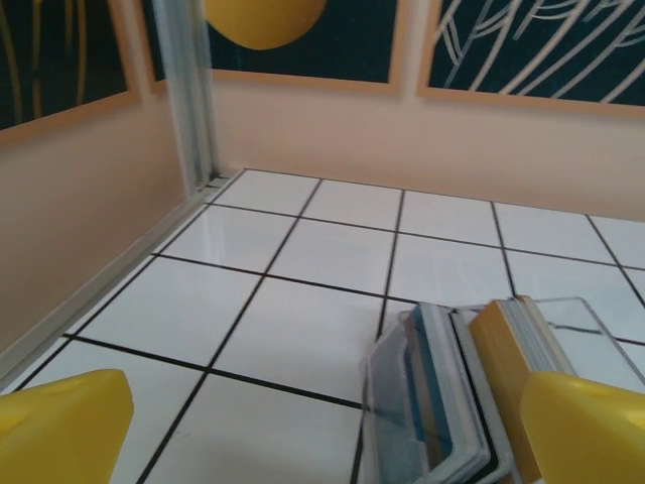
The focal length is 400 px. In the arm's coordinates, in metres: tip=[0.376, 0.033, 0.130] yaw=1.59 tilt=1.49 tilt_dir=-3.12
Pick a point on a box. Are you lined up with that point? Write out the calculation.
Box: at (397, 404)
Spot straight below the gripper: below the image
Offset right in the image ≈ 0.039 m
Offset up in the image ≈ 0.065 m
Image right, in the arm's axes = (cos(yaw), sin(yaw)) = (cos(1.59), sin(1.59)) = (-0.019, 1.000)
Image up, in the arm's axes = (-sin(yaw), cos(yaw)) = (-1.000, -0.019)
Move = offset right × image right + offset up × image up = 0.039 × (-0.019, 1.000) + 0.065 × (-1.000, -0.019) = (-0.066, 0.038) m
New position = tip + move = (0.376, 0.033) + (-0.066, 0.038) = (0.310, 0.071) m
Length of the move = √((-0.066)² + 0.038²) = 0.076 m
Lined up (within 0.02 m)? 0.076 ≥ 0.02, so no
